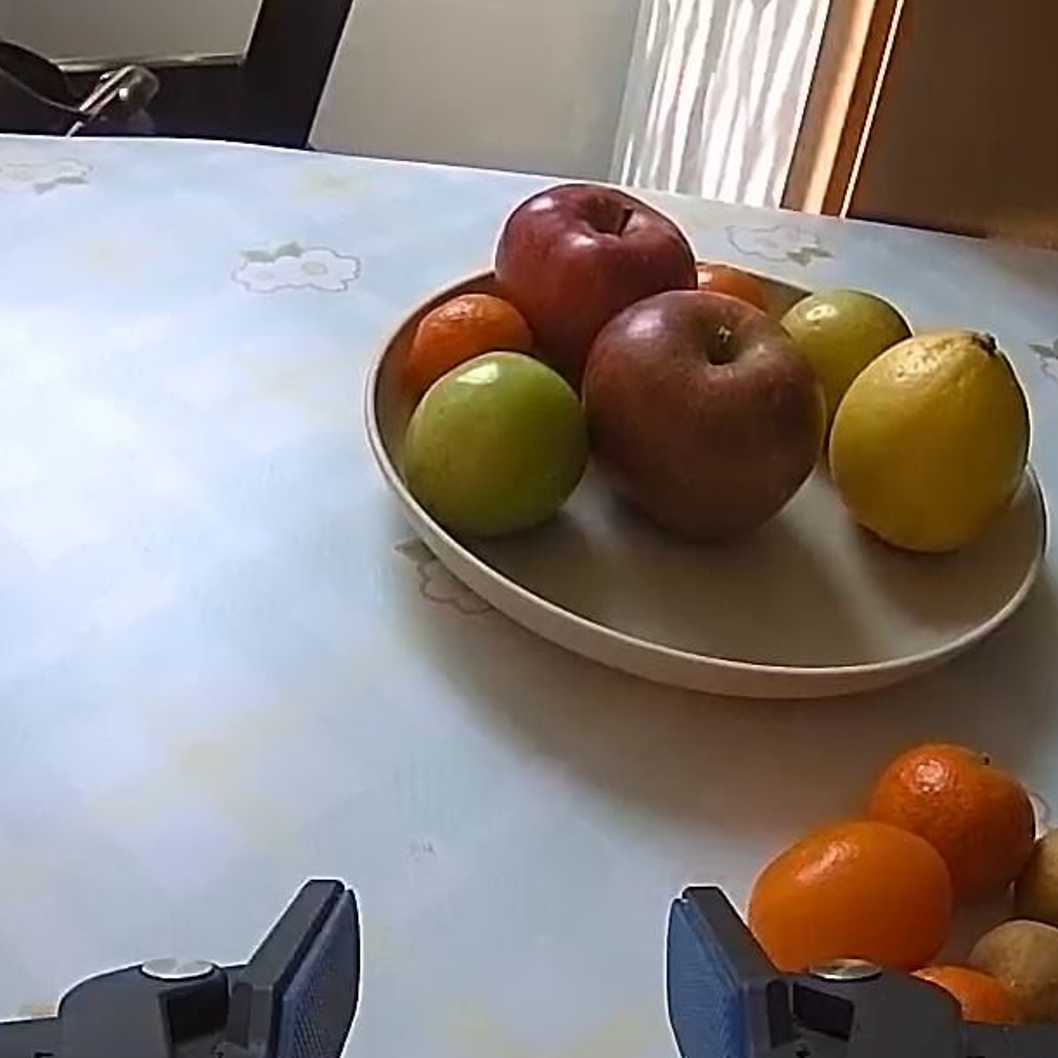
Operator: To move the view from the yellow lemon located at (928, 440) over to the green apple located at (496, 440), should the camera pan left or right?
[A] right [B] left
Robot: [B] left
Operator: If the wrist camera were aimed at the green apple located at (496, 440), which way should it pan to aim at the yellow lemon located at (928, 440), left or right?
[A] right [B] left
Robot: [A] right
